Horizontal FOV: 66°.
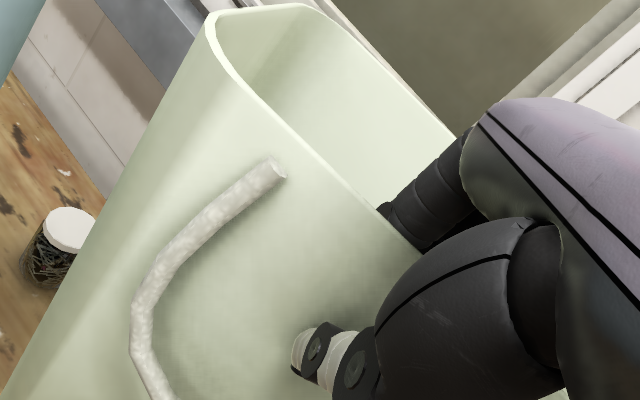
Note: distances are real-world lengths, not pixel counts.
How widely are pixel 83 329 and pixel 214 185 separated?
10.5cm

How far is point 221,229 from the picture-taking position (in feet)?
0.52

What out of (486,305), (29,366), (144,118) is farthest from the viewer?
(144,118)

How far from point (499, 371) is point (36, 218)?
797mm

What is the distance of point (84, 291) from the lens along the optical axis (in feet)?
0.66

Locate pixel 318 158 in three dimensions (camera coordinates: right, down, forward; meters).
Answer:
(0.000, -0.012, 0.137)

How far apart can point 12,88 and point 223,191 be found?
0.91 metres

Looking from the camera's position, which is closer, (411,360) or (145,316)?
(411,360)

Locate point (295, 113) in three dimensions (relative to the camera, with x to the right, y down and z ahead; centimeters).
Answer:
(-1.3, -4.7, 26.8)

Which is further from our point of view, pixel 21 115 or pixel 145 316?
pixel 21 115

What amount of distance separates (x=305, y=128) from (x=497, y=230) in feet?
0.65

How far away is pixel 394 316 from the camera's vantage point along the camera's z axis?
0.293 feet

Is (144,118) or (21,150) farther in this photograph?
(144,118)

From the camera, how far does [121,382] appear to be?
0.703ft

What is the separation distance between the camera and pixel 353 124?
0.859 ft

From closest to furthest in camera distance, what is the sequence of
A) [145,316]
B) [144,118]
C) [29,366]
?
[145,316] → [29,366] → [144,118]

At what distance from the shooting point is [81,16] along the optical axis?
3.036 feet

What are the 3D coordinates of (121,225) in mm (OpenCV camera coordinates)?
(-71, 9, 178)

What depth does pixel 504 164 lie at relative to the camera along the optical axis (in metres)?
0.10

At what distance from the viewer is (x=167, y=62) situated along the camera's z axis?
29.97 inches

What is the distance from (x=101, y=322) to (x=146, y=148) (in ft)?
0.27

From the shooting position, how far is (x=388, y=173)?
26.6 cm

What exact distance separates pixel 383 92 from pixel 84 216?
0.55 metres
